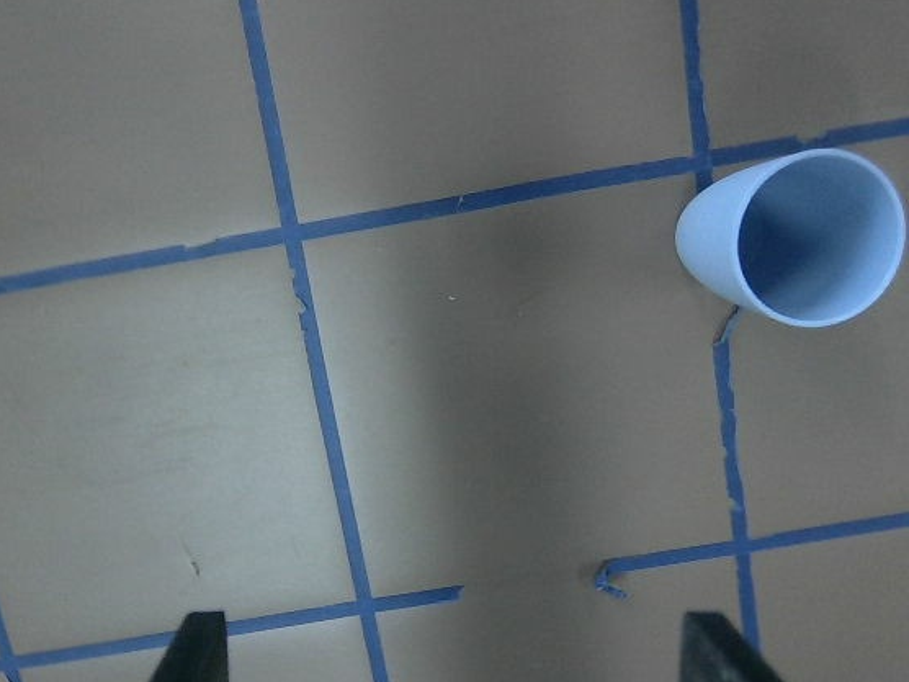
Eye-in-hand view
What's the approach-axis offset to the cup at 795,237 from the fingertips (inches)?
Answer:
About 11.3 inches
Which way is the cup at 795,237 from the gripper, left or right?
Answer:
Right
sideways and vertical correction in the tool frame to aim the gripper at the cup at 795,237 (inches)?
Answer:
8.7 inches right and 3.8 inches up
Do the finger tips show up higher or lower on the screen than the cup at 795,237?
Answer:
Lower
